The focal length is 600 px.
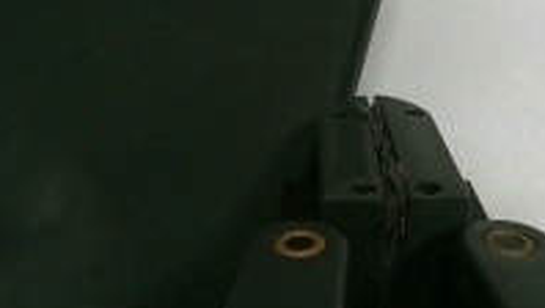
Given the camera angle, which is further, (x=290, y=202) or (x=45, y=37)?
(x=45, y=37)

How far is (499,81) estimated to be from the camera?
0.117 meters

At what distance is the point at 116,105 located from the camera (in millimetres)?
109

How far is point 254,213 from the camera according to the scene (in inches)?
3.62

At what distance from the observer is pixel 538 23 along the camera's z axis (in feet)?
0.400

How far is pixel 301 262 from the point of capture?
0.208ft

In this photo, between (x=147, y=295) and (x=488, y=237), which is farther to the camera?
(x=147, y=295)

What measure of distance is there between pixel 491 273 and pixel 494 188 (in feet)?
0.168

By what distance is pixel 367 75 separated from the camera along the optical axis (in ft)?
0.391

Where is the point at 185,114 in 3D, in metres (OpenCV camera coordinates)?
(-0.015, -0.007, 0.108)

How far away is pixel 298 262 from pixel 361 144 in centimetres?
2.6

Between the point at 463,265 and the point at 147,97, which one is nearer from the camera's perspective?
the point at 463,265

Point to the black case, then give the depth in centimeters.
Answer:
(144, 34), 11.4 centimeters

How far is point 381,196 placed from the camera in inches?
2.85

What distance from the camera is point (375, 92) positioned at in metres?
0.118

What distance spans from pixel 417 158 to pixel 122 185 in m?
0.051

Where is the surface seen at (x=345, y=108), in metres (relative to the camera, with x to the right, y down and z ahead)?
(0.012, -0.007, 0.094)
